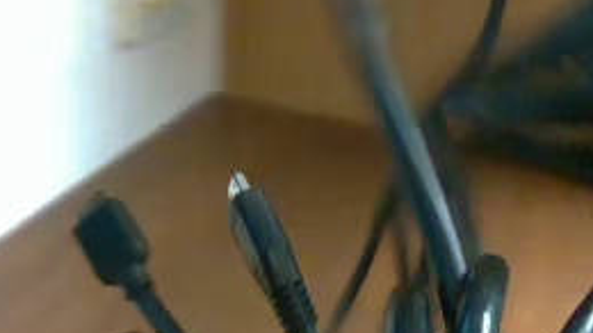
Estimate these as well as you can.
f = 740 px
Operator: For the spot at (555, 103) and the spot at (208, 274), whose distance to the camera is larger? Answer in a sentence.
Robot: Between the spot at (555, 103) and the spot at (208, 274), the one lying at greater depth is the spot at (208, 274).
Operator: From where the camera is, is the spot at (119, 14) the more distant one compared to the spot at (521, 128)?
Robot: Yes
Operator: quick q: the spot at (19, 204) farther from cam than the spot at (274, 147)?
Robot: No
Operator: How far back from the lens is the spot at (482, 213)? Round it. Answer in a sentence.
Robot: From where the picture was taken, the spot at (482, 213) is about 34 inches away.
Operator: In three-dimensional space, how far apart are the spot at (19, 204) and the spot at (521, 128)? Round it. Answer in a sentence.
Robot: The spot at (521, 128) lies at a distance from the spot at (19, 204) of about 25 inches.
